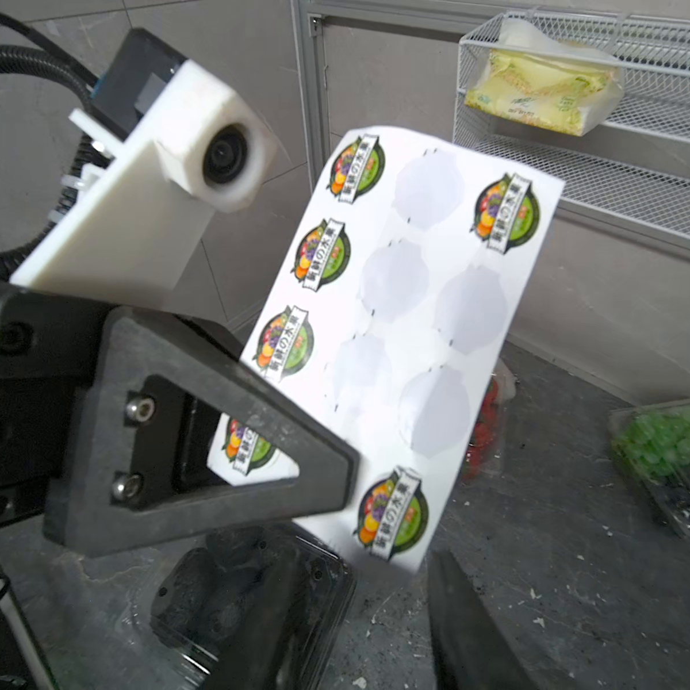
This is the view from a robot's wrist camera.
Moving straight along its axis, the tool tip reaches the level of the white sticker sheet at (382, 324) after 47 mm.
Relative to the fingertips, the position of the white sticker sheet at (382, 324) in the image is higher.
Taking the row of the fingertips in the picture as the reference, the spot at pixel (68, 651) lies below it.
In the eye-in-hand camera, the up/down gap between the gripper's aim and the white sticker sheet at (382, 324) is 40 mm up.
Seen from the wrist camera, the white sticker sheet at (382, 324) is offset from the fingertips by 2 mm right.
